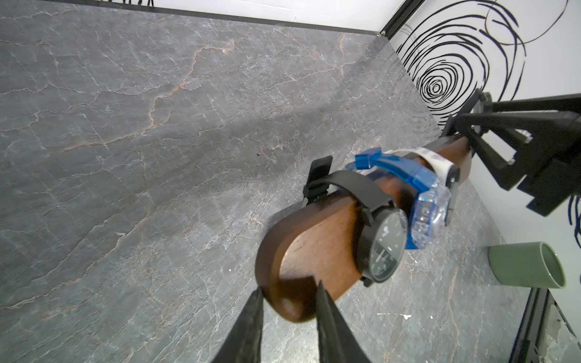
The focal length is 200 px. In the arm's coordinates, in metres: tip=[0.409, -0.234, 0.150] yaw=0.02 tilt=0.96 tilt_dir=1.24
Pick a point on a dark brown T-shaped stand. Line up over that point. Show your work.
Dark brown T-shaped stand: at (305, 253)
Where the gripper would land: (289, 298)
Gap right in the picture: about 0.002 m
Gap up in the picture: about 0.018 m
Picture right, in the arm's axes = (cos(yaw), sin(yaw)) = (cos(0.02), sin(0.02)) = (1.000, 0.020)
Picture up, in the arm's axes = (-sin(yaw), cos(yaw)) = (-0.020, 1.000)
Move = gap right * picture right + gap up * picture up = 0.002 * (1.000, 0.020) + 0.018 * (-0.020, 1.000) = (0.002, 0.018) m
New position = tip + move = (0.409, -0.234) + (0.002, 0.018) = (0.411, -0.216) m
Distance to move = sqrt(0.002^2 + 0.018^2) = 0.018 m
Lined up to begin with (within 0.02 m)? 0.018 < 0.02, so yes
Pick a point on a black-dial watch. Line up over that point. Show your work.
Black-dial watch: at (380, 248)
Where the gripper would land: (289, 298)
Gap right in the picture: about 0.044 m
Gap up in the picture: about 0.021 m
Picture right, in the arm's axes = (cos(yaw), sin(yaw)) = (cos(0.02), sin(0.02)) = (1.000, 0.020)
Picture up, in the arm's axes = (-sin(yaw), cos(yaw)) = (-0.020, 1.000)
Move = gap right * picture right + gap up * picture up = 0.044 * (1.000, 0.020) + 0.021 * (-0.020, 1.000) = (0.044, 0.022) m
New position = tip + move = (0.409, -0.234) + (0.044, 0.022) = (0.453, -0.212) m
Distance to move = sqrt(0.044^2 + 0.022^2) = 0.049 m
Lined up to begin with (within 0.02 m)? 0.049 >= 0.02, so no
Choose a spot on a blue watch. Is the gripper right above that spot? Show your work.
Blue watch: at (434, 195)
Where the gripper would land: (289, 298)
Gap right in the picture: about 0.080 m
Gap up in the picture: about 0.049 m
Picture right, in the arm's axes = (cos(yaw), sin(yaw)) = (cos(0.02), sin(0.02)) = (1.000, 0.020)
Picture up, in the arm's axes = (-sin(yaw), cos(yaw)) = (-0.020, 1.000)
Move = gap right * picture right + gap up * picture up = 0.080 * (1.000, 0.020) + 0.049 * (-0.020, 1.000) = (0.079, 0.051) m
New position = tip + move = (0.409, -0.234) + (0.079, 0.051) = (0.488, -0.183) m
Distance to move = sqrt(0.079^2 + 0.051^2) = 0.094 m
Lined up (within 0.02 m)? 0.094 >= 0.02, so no
